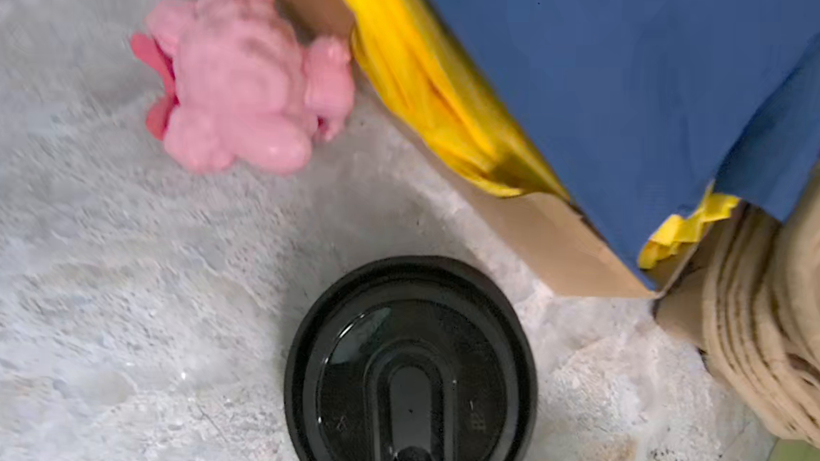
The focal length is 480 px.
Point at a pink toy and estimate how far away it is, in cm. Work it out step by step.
Position in the image: (256, 94)
Edge pixels: (156, 6), (311, 148)
Apparent size = sqrt((311 - 156)^2 + (148 - 6)^2) = 210 px
Physical size: about 7.0 cm
Distance = focal length * physical size / apparent size = 480 * 7.0 / 210 = 16.0 cm
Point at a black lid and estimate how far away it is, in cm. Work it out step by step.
Position in the image: (408, 389)
Edge pixels: (285, 393), (536, 393)
Apparent size = 536 - 285 = 251 px
Physical size: about 8.7 cm
Distance = focal length * physical size / apparent size = 480 * 8.7 / 251 = 16.6 cm
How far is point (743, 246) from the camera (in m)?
0.200
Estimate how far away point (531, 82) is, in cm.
17.0
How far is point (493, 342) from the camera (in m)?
0.158
